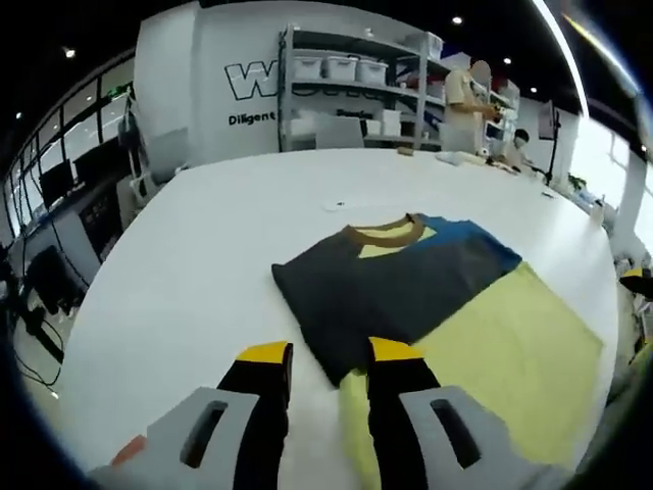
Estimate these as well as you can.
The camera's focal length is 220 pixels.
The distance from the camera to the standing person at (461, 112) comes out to 119.1 centimeters.
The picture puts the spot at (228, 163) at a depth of 73.2 centimeters.
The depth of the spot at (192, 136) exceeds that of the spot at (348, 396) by 152.3 centimeters.
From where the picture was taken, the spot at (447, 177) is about 65.2 centimeters away.
